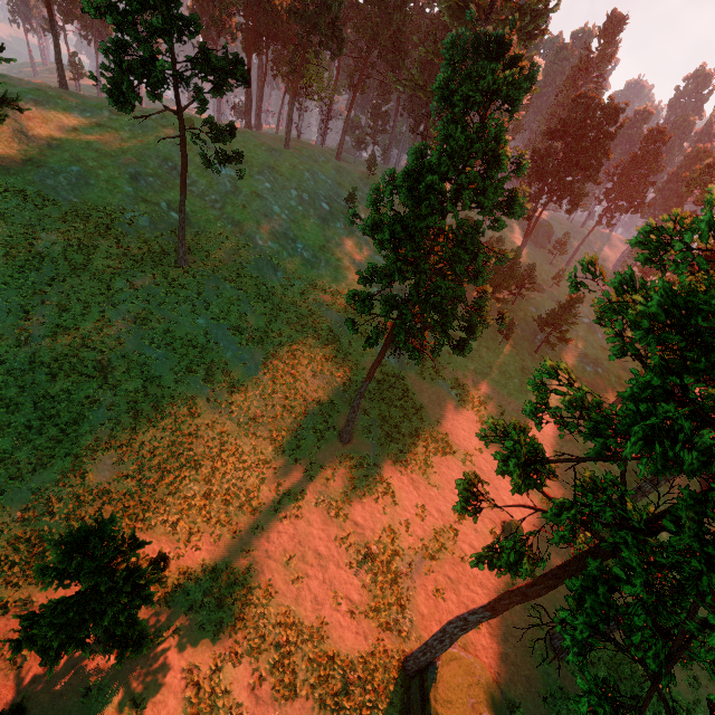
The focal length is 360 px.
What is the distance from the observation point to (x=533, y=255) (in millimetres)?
65812

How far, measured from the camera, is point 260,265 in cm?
3672

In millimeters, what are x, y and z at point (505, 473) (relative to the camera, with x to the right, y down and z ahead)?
(3765, 2941, 9094)

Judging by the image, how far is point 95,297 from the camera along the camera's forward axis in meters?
26.0

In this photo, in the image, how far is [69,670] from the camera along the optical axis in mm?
14609

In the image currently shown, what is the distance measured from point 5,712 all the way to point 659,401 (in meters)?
21.0

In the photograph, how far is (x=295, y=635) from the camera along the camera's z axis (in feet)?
59.6

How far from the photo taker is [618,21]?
61.1 metres

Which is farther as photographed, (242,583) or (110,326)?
(110,326)

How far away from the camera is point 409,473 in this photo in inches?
1083

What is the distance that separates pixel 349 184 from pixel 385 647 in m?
55.8

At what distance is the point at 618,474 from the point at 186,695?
37586 mm

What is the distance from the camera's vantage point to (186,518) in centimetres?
2077

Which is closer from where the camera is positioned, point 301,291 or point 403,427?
point 403,427

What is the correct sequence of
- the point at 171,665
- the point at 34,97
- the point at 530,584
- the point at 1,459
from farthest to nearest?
the point at 34,97, the point at 1,459, the point at 171,665, the point at 530,584

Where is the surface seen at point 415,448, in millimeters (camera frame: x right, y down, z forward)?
(4680, 7406, 29078)

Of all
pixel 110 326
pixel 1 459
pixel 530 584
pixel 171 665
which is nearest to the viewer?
pixel 530 584

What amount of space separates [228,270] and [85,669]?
28565mm

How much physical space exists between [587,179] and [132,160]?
5608 centimetres

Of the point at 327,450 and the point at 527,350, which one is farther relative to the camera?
the point at 527,350

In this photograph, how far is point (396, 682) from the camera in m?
18.0

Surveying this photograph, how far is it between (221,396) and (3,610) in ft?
48.0

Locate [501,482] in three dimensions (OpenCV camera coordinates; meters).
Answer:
(11.78, 10.22, 29.33)
